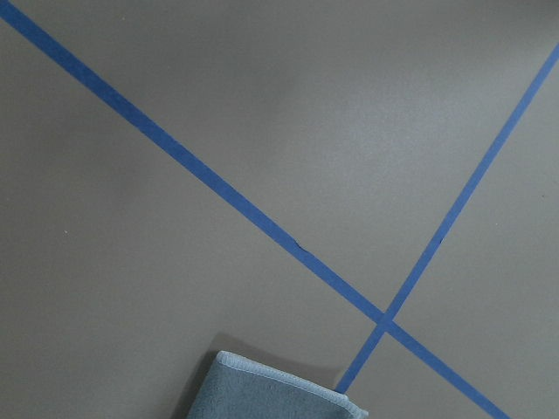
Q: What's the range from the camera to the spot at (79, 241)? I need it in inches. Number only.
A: 10
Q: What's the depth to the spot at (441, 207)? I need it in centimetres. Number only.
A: 34
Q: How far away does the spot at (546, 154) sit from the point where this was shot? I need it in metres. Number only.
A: 0.37
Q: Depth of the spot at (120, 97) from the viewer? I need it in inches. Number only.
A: 10
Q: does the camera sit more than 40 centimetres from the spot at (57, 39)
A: No
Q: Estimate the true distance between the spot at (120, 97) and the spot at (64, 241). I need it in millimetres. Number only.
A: 95
